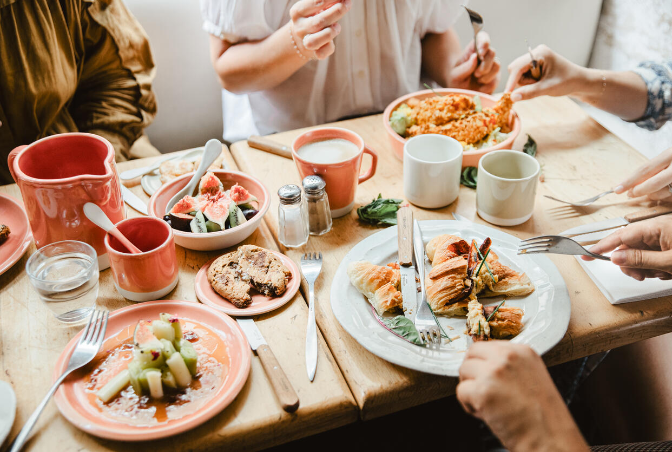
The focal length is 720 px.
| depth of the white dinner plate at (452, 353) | 77cm |
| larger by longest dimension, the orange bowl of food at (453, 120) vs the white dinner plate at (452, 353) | the white dinner plate |
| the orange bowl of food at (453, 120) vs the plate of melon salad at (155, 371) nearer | the plate of melon salad |
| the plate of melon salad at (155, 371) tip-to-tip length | 20cm |
